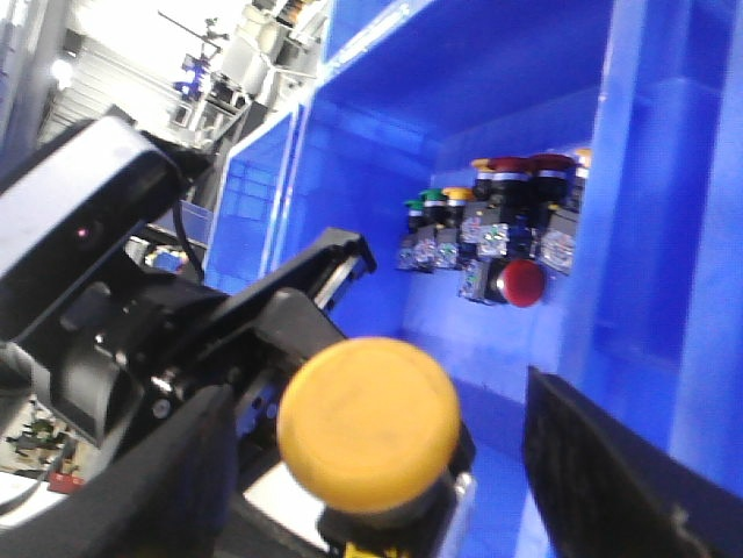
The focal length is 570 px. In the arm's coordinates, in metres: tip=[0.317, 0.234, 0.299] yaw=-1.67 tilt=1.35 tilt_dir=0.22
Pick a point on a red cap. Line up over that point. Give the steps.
Red cap: at (523, 276)
Spot straight below the gripper: (385, 423)
Gap right in the image ≈ -0.109 m, after correcting for the viewing angle (in raw pixels, the point is right of the landing spot)
Gap up in the image ≈ 0.263 m
Image right, in the arm's axes = (cos(yaw), sin(yaw)) = (cos(-1.67), sin(-1.67)) = (-0.099, -0.995)
Image up, in the arm's axes = (-sin(yaw), cos(yaw)) = (0.995, -0.099)
Move = gap right × image right + gap up × image up = -0.109 × (-0.099, -0.995) + 0.263 × (0.995, -0.099) = (0.272, 0.082) m
New position = tip + move = (0.317, 0.234) + (0.272, 0.082) = (0.589, 0.316) m
Distance to move = √(0.272² + 0.082²) = 0.284 m
Lined up before moving (within 0.02 m)? 0.284 ≥ 0.02, so no
